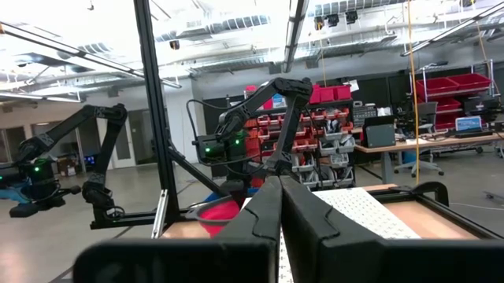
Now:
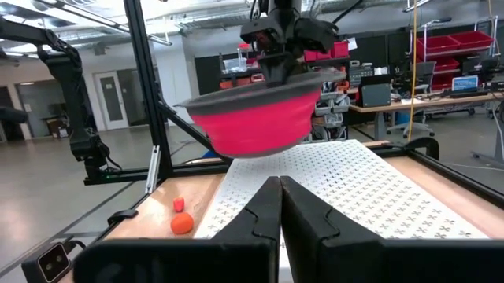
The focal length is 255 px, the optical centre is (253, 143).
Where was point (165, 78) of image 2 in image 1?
[174, 118]
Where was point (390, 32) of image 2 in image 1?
[390, 75]
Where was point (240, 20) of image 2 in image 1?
[246, 65]
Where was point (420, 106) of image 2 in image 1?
[426, 146]
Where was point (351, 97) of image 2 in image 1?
[356, 137]
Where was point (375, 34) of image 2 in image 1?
[375, 76]
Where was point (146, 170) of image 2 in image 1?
[152, 214]
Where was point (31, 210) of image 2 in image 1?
[30, 252]
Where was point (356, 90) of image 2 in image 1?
[360, 129]
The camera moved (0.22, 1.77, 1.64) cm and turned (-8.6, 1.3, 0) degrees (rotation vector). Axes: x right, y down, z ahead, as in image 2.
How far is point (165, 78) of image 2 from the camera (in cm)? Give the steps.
Match in image 1: (174, 118)
Lens distortion: small
Corrected for the turn = (174, 118) rotated by (8.6, -1.3, 0) degrees = (165, 78)
Parallax in x = 165 − 165 = 0 px, too small to triangulate
Depth by eye ≈ 504.7 cm
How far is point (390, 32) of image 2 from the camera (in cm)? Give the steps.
Match in image 1: (390, 75)
Lens distortion: small
Corrected for the turn = (390, 75) rotated by (8.6, -1.3, 0) degrees = (390, 33)
Parallax in y = 33 − 32 = 1 px, too small to triangulate
Depth by eye ≈ 426.1 cm
